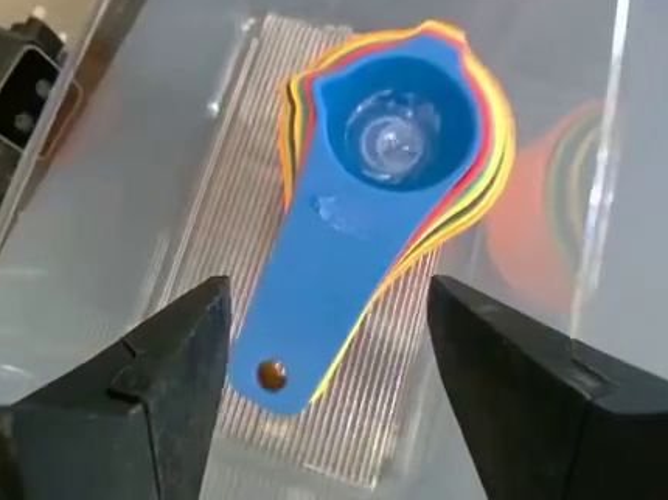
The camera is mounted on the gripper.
(1) Is 4.9 centimetres forward too far, in the sense that the gripper's fingertips would go past the basket at <227, 236>?
Solution: No.
(2) To end up at the nested cups at <390, 143>, does the basket at <227, 236> have to move farther from the camera or closer to it?
Solution: closer
(3) which way should the basket at <227, 236> move sideways to be horizontally centered in the image? one word please.
Solution: right
(4) Going sideways, which direction moves the gripper toward the nested cups at <390, 143>: right or left?
Solution: right
